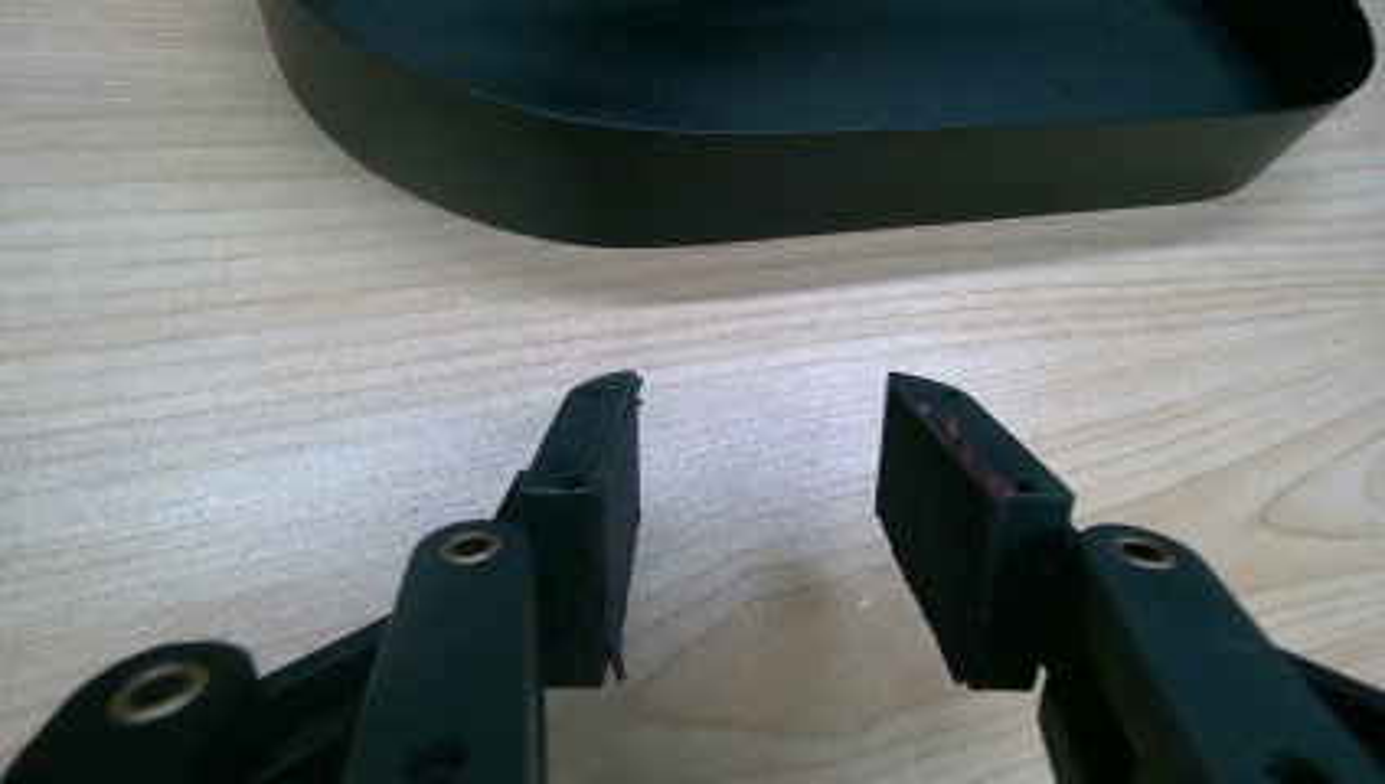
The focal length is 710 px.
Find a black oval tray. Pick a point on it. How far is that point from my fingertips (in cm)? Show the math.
Where the fingertips would meet: at (753, 439), depth ≈ 11.4 cm
Black oval tray: at (785, 155), depth ≈ 13.0 cm
Ahead = object depth - fingertip depth = 13.0 - 11.4 = 1.6 cm
Right of the fingertips ≈ 0.7 cm
Down from the fingertips ≈ -5.1 cm
Straight-line distance = √(ahead² + right² + down²) = √(1.6² + 0.7² + (-5.1)²) = 5.4 cm
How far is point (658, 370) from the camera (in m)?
0.131
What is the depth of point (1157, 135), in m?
0.159
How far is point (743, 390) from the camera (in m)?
0.132
